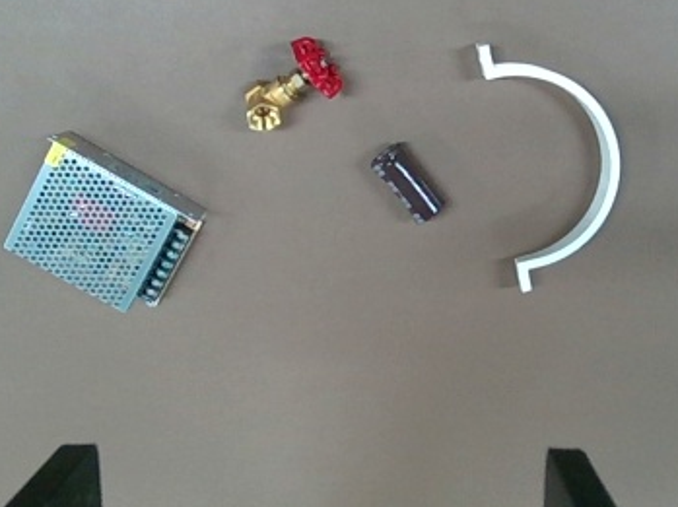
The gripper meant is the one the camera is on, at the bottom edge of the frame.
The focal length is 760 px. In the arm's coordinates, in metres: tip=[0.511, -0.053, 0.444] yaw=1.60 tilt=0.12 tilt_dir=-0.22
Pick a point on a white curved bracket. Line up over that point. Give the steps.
White curved bracket: pixel (494, 70)
Spot straight below the gripper: (371, 170)
Gap right in the image: about 0.094 m
Gap up in the image: about 0.077 m
Image right, in the arm's axes = (cos(yaw), sin(yaw)) = (cos(1.60), sin(1.60)) = (-0.029, 1.000)
Image up, in the arm's axes = (-sin(yaw), cos(yaw)) = (-1.000, -0.029)
Move = gap right * image right + gap up * image up = 0.094 * (-0.029, 1.000) + 0.077 * (-1.000, -0.029) = (-0.080, 0.092) m
Goal = tip + move = (0.511, -0.053) + (-0.080, 0.092) = (0.431, 0.039) m
Distance to move = sqrt((-0.080)^2 + 0.092^2) = 0.122 m
Already lined up (within 0.02 m)? 0.122 >= 0.02, so no
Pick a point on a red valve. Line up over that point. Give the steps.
Red valve: pixel (321, 74)
Spot straight below the gripper: (371, 170)
Gap right in the image: about -0.034 m
Gap up in the image: about 0.078 m
Image right, in the arm's axes = (cos(yaw), sin(yaw)) = (cos(1.60), sin(1.60)) = (-0.029, 1.000)
Image up, in the arm's axes = (-sin(yaw), cos(yaw)) = (-1.000, -0.029)
Move = gap right * image right + gap up * image up = -0.034 * (-0.029, 1.000) + 0.078 * (-1.000, -0.029) = (-0.077, -0.036) m
Goal = tip + move = (0.511, -0.053) + (-0.077, -0.036) = (0.434, -0.089) m
Distance to move = sqrt((-0.077)^2 + (-0.036)^2) = 0.085 m
Already lined up (within 0.02 m)? 0.085 >= 0.02, so no
